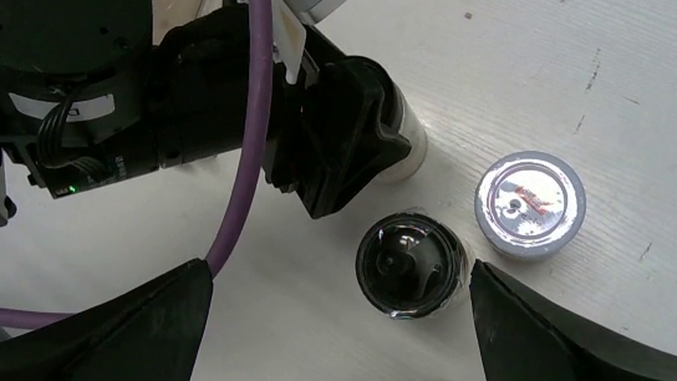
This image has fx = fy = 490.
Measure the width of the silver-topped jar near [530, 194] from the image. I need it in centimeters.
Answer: 6.1cm
